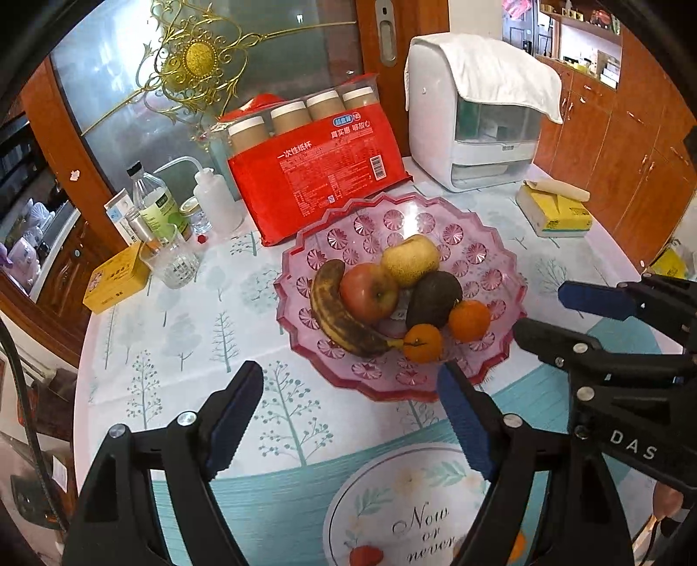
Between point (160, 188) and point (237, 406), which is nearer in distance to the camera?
point (237, 406)

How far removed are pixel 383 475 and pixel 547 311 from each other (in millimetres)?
298

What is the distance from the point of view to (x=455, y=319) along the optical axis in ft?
0.82

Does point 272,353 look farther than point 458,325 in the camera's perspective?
Yes

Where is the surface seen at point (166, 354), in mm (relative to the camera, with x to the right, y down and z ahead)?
(-270, 89, 329)

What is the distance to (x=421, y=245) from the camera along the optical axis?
0.30 metres

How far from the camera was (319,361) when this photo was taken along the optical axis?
0.23 m

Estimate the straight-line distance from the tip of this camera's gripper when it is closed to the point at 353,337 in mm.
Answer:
126

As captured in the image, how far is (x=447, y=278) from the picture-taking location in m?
0.28

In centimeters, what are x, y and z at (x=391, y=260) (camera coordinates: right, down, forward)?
(5.1, -4.0, 30.2)

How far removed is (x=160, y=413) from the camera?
0.909ft

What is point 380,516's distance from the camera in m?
0.20

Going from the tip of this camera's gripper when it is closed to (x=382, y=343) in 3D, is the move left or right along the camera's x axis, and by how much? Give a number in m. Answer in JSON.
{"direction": "right", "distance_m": 0.036}

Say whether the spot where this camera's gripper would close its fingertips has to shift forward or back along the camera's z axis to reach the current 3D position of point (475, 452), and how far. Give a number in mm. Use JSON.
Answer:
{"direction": "back", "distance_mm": 62}

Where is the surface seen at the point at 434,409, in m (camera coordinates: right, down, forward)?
(0.093, 0.121, 0.257)

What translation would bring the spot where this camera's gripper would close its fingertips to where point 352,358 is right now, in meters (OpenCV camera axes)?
(0.006, 0.027, 0.130)

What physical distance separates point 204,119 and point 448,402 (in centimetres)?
58.4

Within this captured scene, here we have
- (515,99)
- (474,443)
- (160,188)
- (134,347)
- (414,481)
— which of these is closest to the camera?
(474,443)

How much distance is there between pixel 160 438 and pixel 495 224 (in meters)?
0.49

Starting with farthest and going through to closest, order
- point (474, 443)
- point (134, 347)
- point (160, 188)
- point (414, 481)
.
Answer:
1. point (160, 188)
2. point (134, 347)
3. point (414, 481)
4. point (474, 443)

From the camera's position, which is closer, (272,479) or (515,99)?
(272,479)

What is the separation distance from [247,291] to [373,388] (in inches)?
9.81

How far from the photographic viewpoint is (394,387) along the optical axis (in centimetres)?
21.5

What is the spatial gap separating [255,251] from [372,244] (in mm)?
194

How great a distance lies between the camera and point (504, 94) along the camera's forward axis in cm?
26.3

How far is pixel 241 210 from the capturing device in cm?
47.5

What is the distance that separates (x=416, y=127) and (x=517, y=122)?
20.1 centimetres
